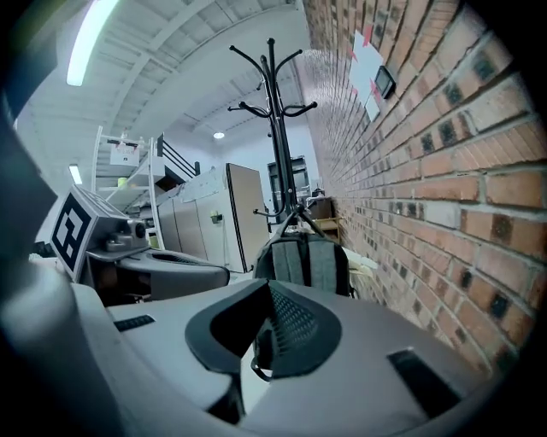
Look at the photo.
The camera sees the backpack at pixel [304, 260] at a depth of 30.4 centimeters.
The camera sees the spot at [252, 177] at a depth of 227.3 centimeters.
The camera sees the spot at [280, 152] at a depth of 38.1 centimeters.
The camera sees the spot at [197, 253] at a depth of 229.8 centimeters.
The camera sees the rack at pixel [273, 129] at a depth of 37.5 centimeters.
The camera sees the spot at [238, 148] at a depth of 522.7 centimeters.
